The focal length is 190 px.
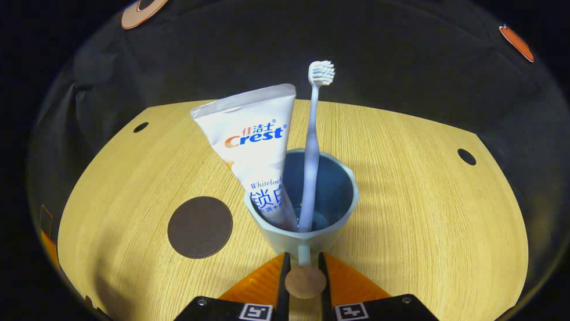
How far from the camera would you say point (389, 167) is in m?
0.268

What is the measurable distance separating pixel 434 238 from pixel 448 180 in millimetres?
143

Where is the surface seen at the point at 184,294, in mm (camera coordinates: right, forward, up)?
(-120, 133, -163)

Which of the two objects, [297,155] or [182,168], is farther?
[182,168]

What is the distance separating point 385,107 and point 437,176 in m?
0.237

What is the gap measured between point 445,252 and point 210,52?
0.608m

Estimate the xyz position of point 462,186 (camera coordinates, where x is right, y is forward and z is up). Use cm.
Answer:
(32.1, 22.1, -4.4)

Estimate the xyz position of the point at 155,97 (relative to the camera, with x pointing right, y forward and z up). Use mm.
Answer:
(-446, 492, 256)

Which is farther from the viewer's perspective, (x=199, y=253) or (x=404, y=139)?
(x=404, y=139)

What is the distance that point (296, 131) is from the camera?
353 millimetres

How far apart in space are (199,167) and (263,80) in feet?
0.907

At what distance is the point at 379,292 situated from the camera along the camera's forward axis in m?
0.070

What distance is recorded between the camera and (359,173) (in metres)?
0.262

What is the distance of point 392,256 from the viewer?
0.159 meters

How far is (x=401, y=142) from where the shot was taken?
0.316 meters

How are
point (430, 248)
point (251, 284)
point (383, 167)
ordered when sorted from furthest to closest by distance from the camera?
point (383, 167) → point (430, 248) → point (251, 284)

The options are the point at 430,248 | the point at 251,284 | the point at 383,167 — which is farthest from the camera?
the point at 383,167

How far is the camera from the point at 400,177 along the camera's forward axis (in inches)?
9.89

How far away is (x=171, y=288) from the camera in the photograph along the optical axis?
0.449 ft

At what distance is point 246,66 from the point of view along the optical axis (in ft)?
1.241

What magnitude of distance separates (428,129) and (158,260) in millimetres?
593

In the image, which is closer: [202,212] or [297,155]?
[297,155]

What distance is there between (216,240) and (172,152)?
0.743ft
